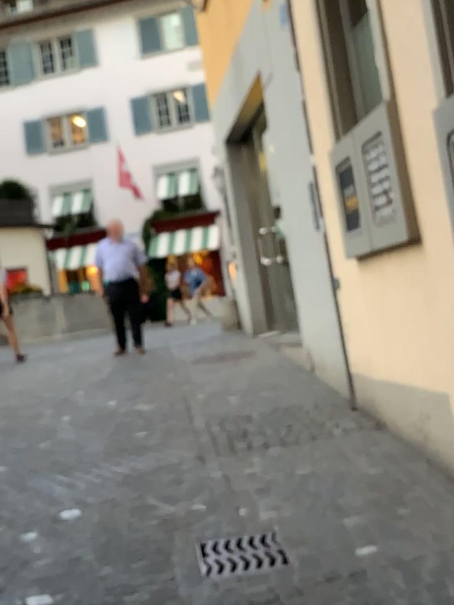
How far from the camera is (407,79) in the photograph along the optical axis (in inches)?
185

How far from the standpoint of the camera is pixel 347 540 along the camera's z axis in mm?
4425

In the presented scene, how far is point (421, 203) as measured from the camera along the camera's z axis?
4.79 m

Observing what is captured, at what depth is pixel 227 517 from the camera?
4.94m
